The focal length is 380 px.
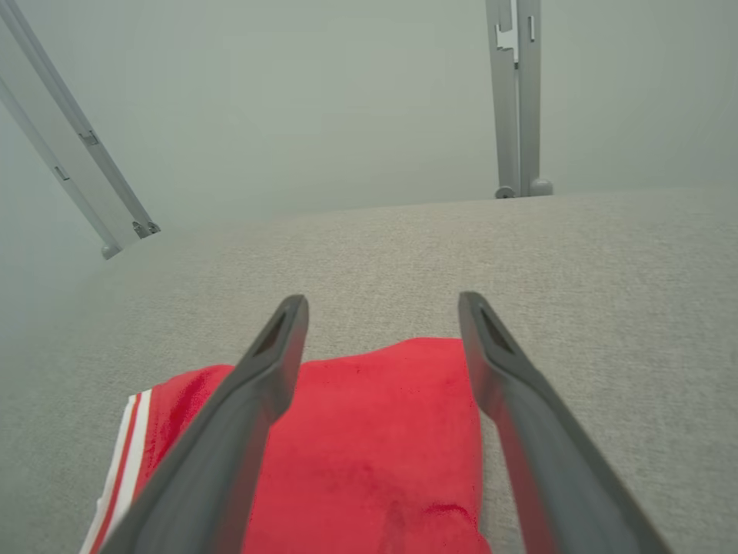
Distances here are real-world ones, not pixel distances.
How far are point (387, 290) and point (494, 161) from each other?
1.594 ft

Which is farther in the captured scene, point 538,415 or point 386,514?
point 386,514

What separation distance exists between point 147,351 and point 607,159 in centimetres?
73.2

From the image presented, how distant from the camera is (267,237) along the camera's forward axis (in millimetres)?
483

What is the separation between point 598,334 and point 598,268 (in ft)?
0.227

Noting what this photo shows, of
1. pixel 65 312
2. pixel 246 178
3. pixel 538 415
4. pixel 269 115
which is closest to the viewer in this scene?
pixel 538 415

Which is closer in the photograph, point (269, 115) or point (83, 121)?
point (269, 115)

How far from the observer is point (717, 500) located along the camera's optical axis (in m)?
0.159

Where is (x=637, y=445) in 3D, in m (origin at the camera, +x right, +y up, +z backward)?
(0.132, -0.083, -0.185)

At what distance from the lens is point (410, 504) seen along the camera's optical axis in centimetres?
15.9

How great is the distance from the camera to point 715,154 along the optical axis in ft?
1.909

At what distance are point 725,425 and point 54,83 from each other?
129.3cm

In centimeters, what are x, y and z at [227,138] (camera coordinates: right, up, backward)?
(-31.8, 31.0, -84.7)

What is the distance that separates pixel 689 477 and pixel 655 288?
0.428ft

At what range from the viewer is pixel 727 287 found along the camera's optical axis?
0.244 meters

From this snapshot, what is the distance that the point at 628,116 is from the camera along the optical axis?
0.595 meters

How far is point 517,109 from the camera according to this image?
642mm

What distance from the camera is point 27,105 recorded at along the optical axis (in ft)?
2.804

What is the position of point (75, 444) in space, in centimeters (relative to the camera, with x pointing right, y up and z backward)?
(-22.8, -13.0, -28.6)

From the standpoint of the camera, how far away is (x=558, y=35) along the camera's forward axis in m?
0.562

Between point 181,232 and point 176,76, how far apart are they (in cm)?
42.3

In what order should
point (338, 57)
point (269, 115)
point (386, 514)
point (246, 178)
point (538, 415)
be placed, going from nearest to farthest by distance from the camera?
1. point (538, 415)
2. point (386, 514)
3. point (338, 57)
4. point (269, 115)
5. point (246, 178)

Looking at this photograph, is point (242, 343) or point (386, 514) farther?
point (242, 343)
